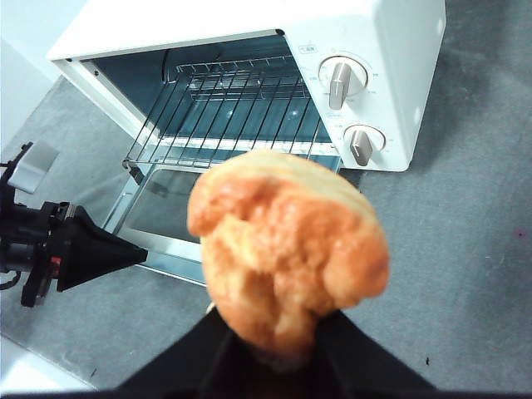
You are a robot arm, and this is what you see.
**Question:** Before I do anything, I need to know how wide the bread at 287,257 is.
**Answer:** ~4.5 cm.

